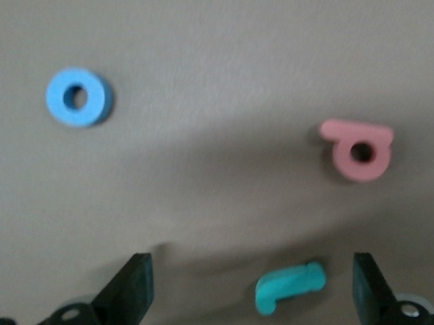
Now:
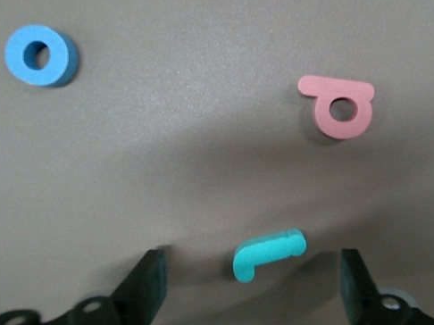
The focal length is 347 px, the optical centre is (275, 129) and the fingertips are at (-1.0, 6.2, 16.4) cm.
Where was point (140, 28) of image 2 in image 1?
[171, 70]
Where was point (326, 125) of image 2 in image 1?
[346, 167]
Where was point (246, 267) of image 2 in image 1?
[267, 300]
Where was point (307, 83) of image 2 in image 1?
[329, 126]
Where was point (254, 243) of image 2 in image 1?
[276, 277]
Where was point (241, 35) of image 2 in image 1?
[267, 78]
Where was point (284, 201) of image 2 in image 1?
[301, 228]
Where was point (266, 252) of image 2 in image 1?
[287, 285]
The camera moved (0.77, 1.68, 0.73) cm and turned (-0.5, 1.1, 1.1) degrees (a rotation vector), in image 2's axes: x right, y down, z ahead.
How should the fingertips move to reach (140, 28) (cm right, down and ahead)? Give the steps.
Match in image 1: (171, 70)
Lens distortion: small
With the camera's turn undone = (171, 70) rotated by (0.5, -1.1, -1.1) degrees = (162, 69)
Parallax in y = 69 − 28 = 41 px
Pixels from centre = 69 − 129 = -60 px
Depth = (focal length × move down − pixels from centre × move ahead) ÷ parallax = (347 × 1.68 − (-60) × 0.73) ÷ 41 = (582.96 − (-43.8)) ÷ 41 = 626.76 ÷ 41 = 15.3 cm
Right of the camera = (x − centre x) × depth ÷ focal length = (140 − 275) × 15.3 ÷ 347 = -6.0 cm
Down from the camera = (y − centre y) × depth ÷ focal length = (28 − 129) × 15.3 ÷ 347 = -4.5 cm
Offset = (right, down, depth) − fingertips = (-6.0, -4.5, 15.3) − (-1.0, 6.2, 16.4) = (-5.0, -10.7, -1.1) cm
If I closed now, would that point be between the fingertips? no
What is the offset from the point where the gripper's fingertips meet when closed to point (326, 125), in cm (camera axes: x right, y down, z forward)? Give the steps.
Match in image 1: (346, 167)
Lens distortion: small
With the camera's turn undone = (346, 167) rotated by (0.5, -1.1, -1.1) degrees = (340, 163)
Parallax in y = 163 − 125 = 38 px
Pixels from centre = 163 − 129 = 34 px
Depth = (focal length × move down − pixels from centre × move ahead) ÷ parallax = (347 × 1.68 − 34 × 0.73) ÷ 38 = (582.96 − 24.82) ÷ 38 = 558.14 ÷ 38 = 14.7 cm
Right of the camera = (x − centre x) × depth ÷ focal length = (326 − 275) × 14.7 ÷ 347 = 2.2 cm
Down from the camera = (y − centre y) × depth ÷ focal length = (125 − 129) × 14.7 ÷ 347 = -0.2 cm
Offset = (right, down, depth) − fingertips = (2.2, -0.2, 14.7) − (-1.0, 6.2, 16.4) = (3.2, -6.4, -1.7) cm
If I closed now, would that point be between the fingertips? no
